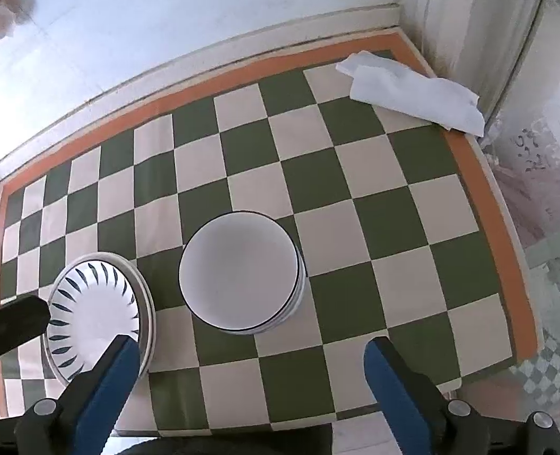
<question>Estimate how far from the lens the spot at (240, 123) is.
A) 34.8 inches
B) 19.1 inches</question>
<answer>B</answer>
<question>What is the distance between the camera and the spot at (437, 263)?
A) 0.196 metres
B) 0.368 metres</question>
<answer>B</answer>
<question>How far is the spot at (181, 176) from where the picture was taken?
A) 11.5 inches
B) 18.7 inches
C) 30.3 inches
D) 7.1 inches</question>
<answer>B</answer>
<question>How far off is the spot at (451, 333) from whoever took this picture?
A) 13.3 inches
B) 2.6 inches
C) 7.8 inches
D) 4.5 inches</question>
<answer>A</answer>
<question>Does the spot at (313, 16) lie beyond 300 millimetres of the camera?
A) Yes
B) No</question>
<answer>A</answer>
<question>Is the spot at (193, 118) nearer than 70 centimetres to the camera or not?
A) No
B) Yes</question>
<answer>B</answer>
